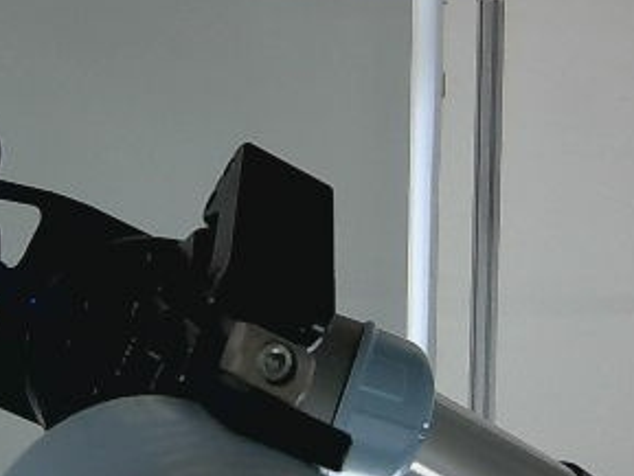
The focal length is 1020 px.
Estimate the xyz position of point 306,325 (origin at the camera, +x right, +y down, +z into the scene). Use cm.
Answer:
(-0.3, 2.0, 23.2)

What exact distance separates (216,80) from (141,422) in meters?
2.337

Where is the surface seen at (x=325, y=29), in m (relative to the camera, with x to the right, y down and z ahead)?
(0.019, -0.511, 2.538)

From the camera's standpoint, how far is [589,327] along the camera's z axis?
281.0 centimetres

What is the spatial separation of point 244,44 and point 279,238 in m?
2.293

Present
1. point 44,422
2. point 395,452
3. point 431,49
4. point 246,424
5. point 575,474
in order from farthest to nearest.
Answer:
1. point 431,49
2. point 575,474
3. point 395,452
4. point 44,422
5. point 246,424

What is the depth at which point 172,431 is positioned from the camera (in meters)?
0.184

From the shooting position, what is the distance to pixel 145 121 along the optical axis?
244.3 centimetres

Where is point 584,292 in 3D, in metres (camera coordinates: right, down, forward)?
(0.695, 0.145, 2.798)

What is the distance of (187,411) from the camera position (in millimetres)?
198

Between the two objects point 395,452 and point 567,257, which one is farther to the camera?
point 567,257

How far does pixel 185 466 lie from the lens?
0.548ft

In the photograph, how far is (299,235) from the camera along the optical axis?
25.4 centimetres

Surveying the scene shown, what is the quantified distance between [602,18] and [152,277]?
2.632m

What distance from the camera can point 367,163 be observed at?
2.597 m

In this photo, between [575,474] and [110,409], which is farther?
[575,474]

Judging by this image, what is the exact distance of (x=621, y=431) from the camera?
285.7cm

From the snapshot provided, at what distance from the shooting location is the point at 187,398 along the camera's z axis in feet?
0.701

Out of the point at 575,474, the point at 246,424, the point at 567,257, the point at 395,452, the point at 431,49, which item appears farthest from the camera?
the point at 567,257

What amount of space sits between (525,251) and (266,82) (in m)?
0.817

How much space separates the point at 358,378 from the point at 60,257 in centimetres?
18.4

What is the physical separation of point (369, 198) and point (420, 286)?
10.30 inches
